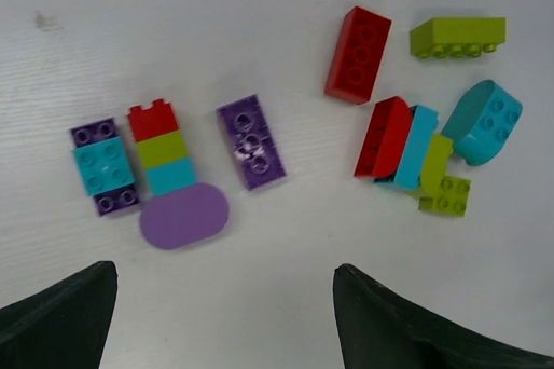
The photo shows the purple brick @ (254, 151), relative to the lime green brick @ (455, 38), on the left.
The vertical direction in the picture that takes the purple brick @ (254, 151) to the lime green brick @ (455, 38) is up.
